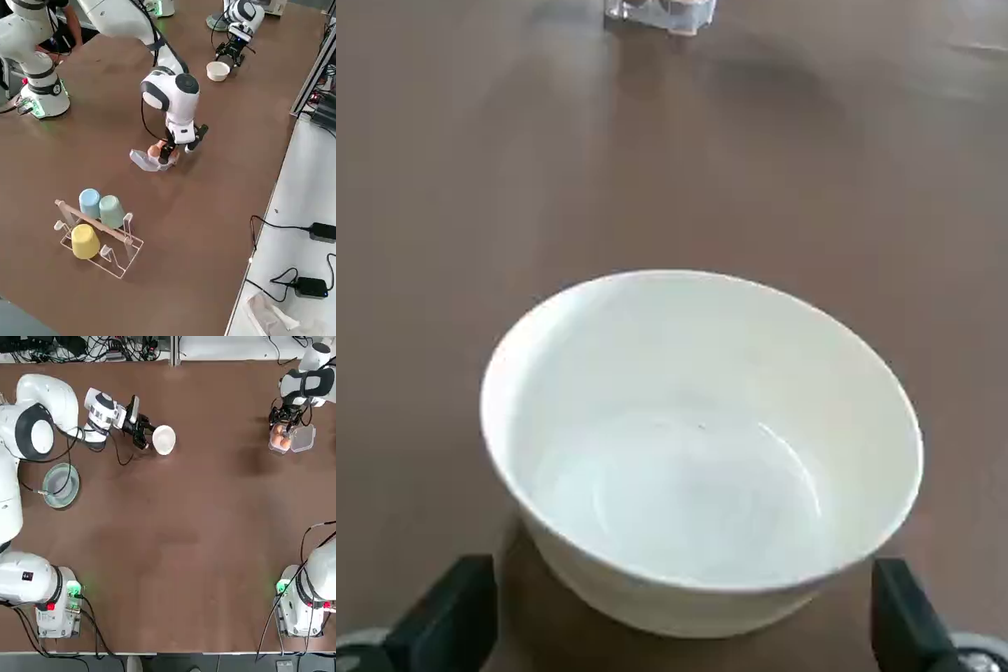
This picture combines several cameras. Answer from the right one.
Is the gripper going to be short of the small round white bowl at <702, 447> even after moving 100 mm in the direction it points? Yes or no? no
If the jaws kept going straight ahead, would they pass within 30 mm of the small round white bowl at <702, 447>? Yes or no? yes
